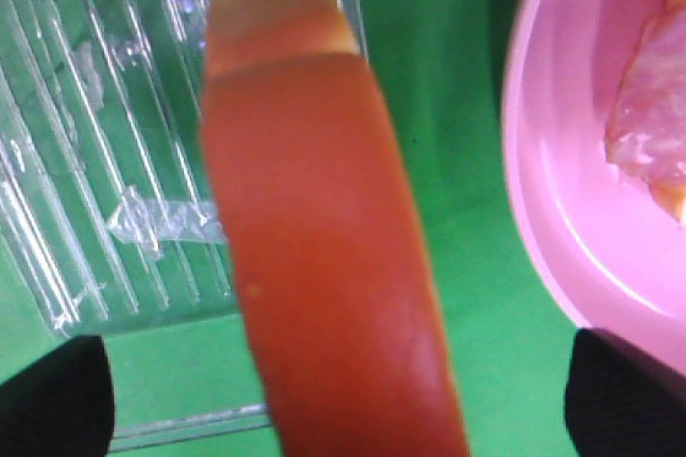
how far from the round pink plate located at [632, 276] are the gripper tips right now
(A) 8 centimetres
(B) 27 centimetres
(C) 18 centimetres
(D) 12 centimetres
(D)
